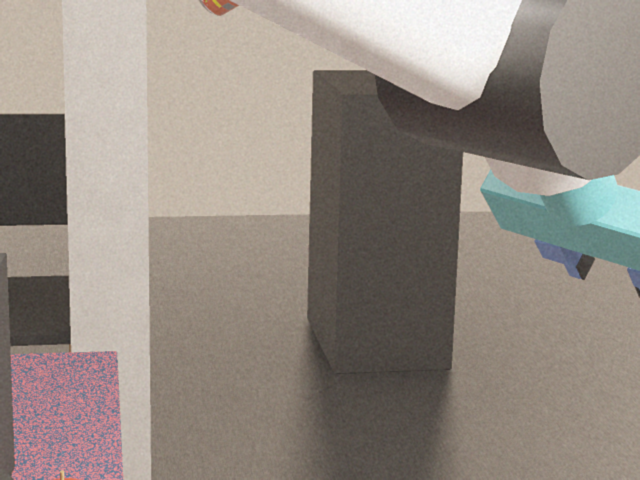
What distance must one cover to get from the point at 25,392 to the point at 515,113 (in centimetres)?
64.7

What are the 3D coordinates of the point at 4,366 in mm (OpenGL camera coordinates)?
(-230, -92, -945)

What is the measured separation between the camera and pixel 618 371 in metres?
3.86

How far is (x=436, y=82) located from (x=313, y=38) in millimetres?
67

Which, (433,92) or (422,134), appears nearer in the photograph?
(433,92)

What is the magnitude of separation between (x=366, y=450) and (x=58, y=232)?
238.1 centimetres

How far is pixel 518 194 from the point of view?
0.82m

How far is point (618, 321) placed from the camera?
170.17 inches

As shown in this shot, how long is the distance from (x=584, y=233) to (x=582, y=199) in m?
0.05

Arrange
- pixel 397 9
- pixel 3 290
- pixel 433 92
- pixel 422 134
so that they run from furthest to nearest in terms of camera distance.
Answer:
pixel 3 290, pixel 422 134, pixel 433 92, pixel 397 9

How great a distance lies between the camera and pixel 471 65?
2.078 ft

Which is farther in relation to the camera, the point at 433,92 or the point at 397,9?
the point at 433,92

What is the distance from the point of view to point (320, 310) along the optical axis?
13.115ft

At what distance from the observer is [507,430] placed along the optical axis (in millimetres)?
3414

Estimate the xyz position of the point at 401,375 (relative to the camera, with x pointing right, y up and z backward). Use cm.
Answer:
(23.8, -39.6, -378.6)

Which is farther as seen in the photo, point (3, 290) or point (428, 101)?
point (3, 290)

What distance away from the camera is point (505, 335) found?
4.16 m

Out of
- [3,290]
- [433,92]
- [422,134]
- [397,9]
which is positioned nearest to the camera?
[397,9]

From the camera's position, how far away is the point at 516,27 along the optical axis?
2.062 feet

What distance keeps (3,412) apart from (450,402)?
2.74m

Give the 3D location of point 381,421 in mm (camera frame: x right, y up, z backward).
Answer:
(164, -484, -3451)

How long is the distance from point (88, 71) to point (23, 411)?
149.9 centimetres

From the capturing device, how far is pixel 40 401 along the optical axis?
112.1 cm
